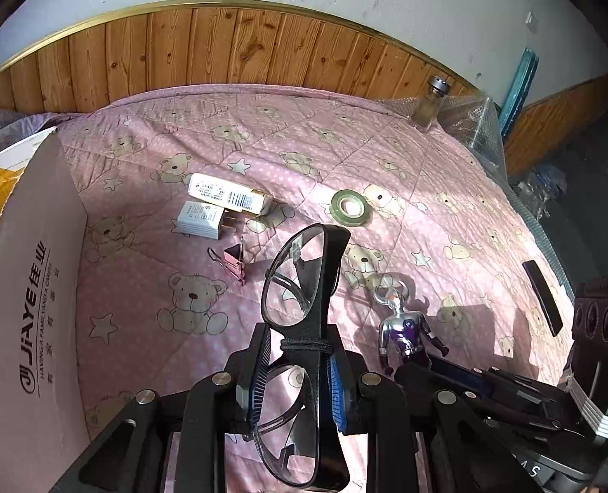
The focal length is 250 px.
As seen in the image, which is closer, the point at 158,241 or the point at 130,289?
the point at 130,289

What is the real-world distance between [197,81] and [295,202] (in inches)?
16.12

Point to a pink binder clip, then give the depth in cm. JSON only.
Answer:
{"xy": [232, 258], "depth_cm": 19.8}

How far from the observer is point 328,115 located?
0.499m

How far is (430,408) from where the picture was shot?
0.062 m

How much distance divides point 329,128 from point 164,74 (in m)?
0.377

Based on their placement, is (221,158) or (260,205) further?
(221,158)

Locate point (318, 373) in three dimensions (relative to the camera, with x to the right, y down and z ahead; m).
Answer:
(0.006, 0.051, 0.093)

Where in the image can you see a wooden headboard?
[212, 43]

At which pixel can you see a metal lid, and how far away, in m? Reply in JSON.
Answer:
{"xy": [439, 84], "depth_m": 0.527}

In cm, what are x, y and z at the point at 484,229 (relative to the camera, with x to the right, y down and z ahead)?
(35.3, -4.1, 40.4)

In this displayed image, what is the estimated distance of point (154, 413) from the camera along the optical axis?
5.4cm

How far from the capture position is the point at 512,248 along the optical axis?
405 mm

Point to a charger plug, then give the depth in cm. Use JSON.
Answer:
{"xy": [199, 218], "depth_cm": 22.5}

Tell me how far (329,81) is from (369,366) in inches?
24.72

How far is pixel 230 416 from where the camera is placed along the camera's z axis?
6.5 cm

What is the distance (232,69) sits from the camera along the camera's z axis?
0.444 m

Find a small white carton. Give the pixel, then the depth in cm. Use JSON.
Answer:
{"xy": [229, 194], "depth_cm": 22.1}

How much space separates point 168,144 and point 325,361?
0.349 metres

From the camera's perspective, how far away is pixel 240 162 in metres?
0.317

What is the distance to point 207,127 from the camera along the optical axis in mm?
362

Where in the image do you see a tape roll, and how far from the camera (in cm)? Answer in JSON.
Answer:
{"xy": [350, 207], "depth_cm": 31.0}

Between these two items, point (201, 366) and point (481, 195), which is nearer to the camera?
point (201, 366)
